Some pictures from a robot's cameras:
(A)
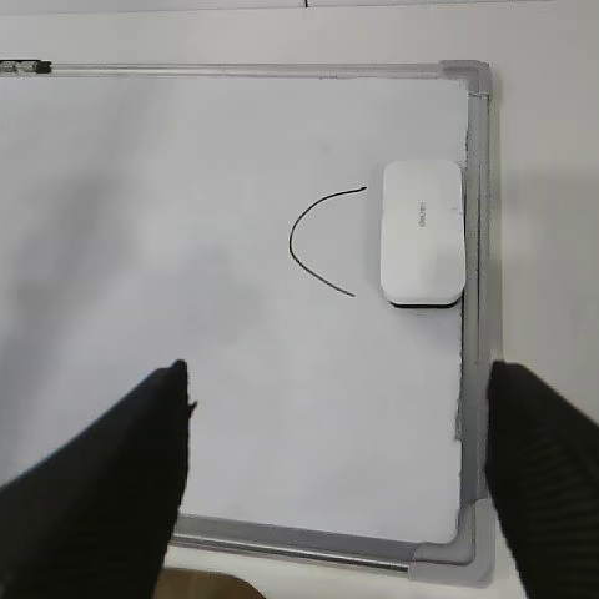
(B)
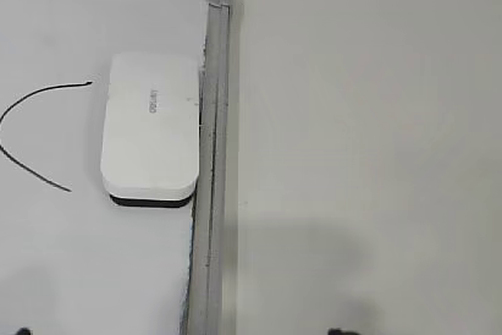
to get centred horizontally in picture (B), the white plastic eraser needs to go right.
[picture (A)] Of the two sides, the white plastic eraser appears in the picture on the right.
